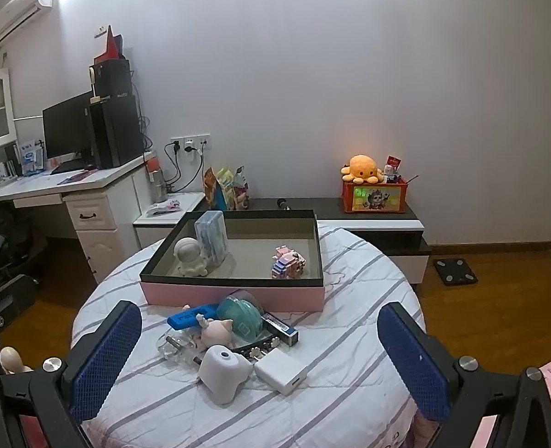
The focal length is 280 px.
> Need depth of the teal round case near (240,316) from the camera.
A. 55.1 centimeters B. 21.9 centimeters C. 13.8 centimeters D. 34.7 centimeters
D
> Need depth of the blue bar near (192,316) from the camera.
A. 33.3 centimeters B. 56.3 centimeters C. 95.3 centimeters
A
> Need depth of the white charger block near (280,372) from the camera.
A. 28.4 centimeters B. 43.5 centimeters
A
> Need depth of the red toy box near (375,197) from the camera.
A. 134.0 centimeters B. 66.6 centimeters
A
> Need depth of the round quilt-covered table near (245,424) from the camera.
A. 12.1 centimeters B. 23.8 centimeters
B
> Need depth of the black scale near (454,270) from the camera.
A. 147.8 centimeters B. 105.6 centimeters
A
